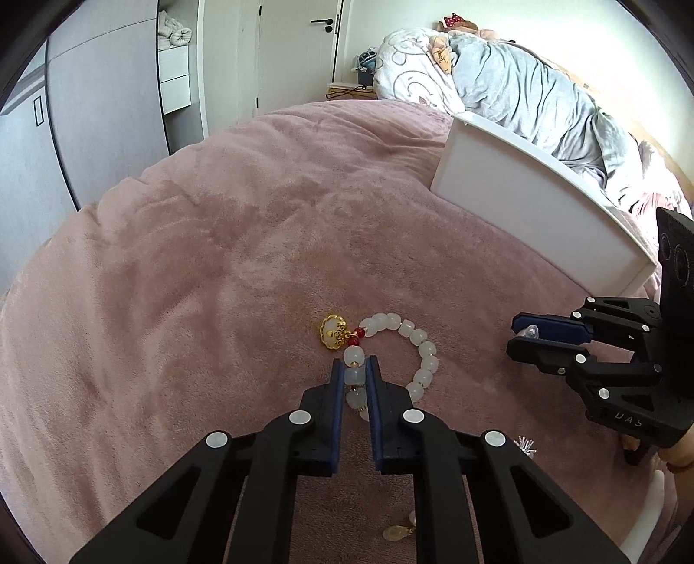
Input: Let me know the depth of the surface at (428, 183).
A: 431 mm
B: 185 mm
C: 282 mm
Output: C
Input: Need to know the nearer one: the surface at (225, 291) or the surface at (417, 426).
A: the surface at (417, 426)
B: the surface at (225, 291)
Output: A
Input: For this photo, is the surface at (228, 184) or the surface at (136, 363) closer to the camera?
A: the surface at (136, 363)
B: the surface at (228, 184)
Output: A
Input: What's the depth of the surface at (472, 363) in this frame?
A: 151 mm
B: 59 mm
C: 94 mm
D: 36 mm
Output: A
